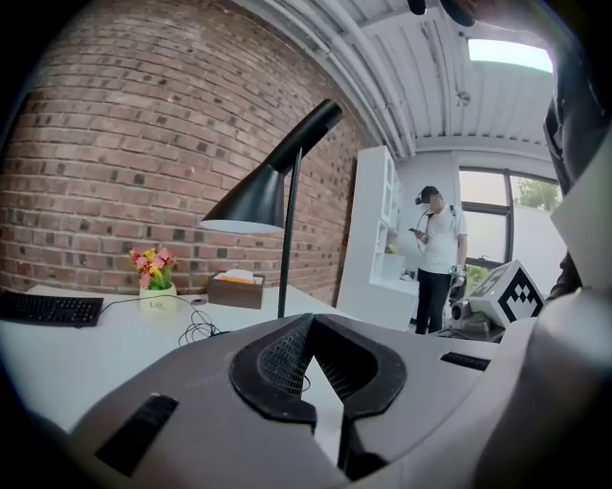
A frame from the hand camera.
Along the camera's viewing axis, the shade at 251,201 is 187 mm out.
The range from the camera to the person at 435,254 is 1137 mm.
In this image, the depth of the surface at 432,177 is roughly 1694 mm.
The picture puts the surface at 313,287 at a depth of 1036 mm.
The surface at 184,304 has a depth from the camera of 379 mm.
